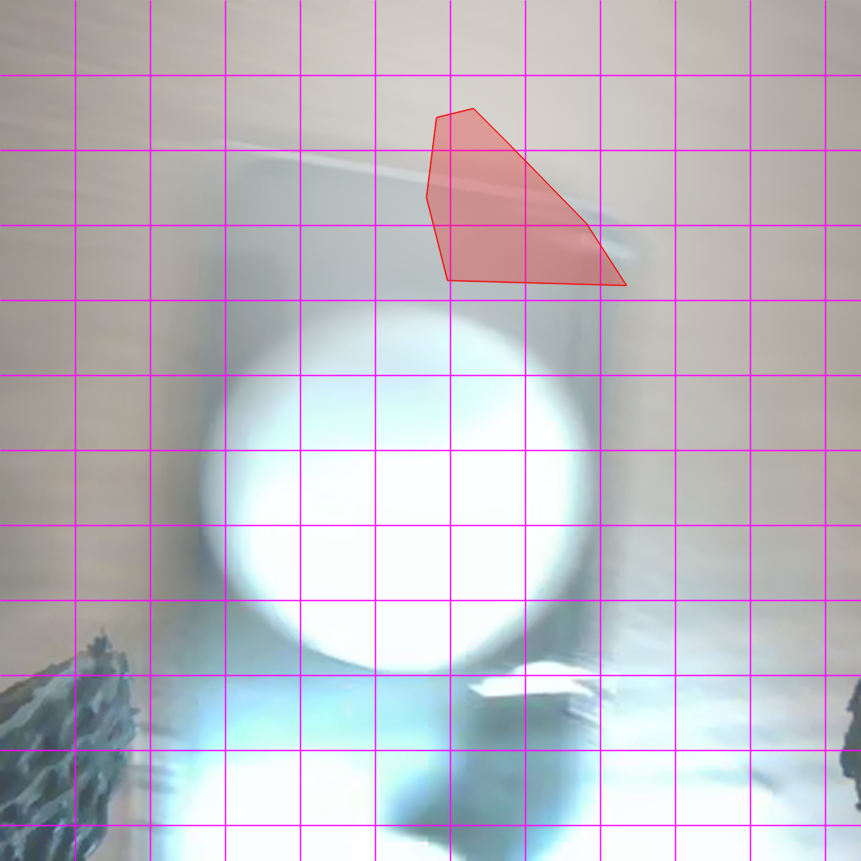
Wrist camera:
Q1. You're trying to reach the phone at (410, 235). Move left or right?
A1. Left.

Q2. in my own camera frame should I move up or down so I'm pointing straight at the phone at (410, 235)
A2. Up.

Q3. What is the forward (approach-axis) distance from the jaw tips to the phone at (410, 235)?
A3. 1.8 inches.

